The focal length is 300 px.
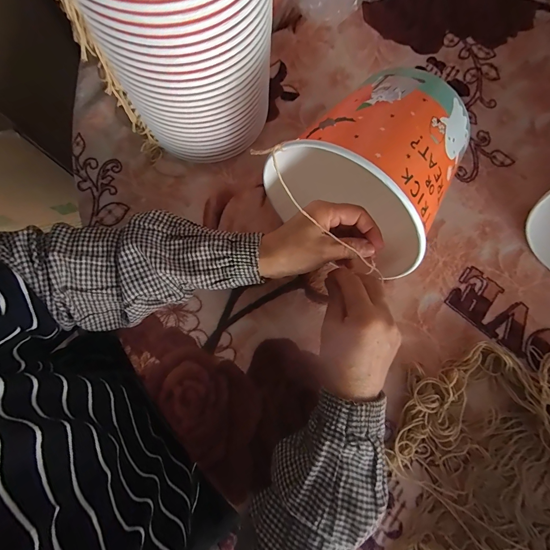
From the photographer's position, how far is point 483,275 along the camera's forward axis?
356mm

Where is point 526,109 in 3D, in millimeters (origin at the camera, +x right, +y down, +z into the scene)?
(339, -224, 394)

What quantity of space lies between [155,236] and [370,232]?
20.8 centimetres

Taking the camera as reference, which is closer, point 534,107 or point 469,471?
point 469,471

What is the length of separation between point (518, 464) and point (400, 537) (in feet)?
0.46

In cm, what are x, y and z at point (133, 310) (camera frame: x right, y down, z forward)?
(-13.6, 3.4, 28.6)

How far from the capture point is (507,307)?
35.0cm

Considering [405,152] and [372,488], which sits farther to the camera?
[372,488]

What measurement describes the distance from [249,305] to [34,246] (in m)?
0.21

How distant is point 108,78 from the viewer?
0.25 m

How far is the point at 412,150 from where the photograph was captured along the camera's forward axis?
217mm

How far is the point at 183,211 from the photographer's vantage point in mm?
354

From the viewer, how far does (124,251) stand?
274 mm

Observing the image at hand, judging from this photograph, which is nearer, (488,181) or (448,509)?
(448,509)

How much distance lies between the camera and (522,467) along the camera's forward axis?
305mm

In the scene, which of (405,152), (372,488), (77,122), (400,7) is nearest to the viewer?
(405,152)

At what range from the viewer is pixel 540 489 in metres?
0.29

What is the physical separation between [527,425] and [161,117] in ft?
1.69

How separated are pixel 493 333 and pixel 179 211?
39.4 centimetres

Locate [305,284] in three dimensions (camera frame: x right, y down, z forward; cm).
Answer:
(3.5, 1.0, 34.7)

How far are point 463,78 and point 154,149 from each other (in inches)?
16.73

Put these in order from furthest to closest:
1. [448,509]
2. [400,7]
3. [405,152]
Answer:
1. [400,7]
2. [448,509]
3. [405,152]

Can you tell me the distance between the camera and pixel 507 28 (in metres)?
0.42
